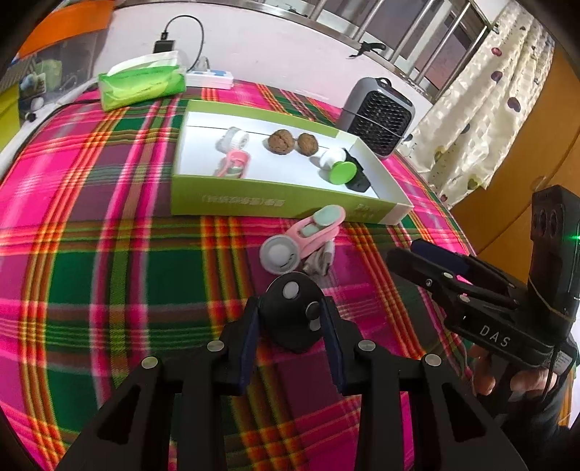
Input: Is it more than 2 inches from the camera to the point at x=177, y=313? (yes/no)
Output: yes
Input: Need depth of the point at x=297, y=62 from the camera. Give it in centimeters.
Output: 43.1 centimeters.
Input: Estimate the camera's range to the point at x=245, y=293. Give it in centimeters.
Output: It's about 13.2 centimeters away.
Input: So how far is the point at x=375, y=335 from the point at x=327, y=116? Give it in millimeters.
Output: It's about 458 millimeters.
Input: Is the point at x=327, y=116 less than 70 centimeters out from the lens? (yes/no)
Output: yes
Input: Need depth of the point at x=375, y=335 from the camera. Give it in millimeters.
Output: Roughly 148 millimeters.
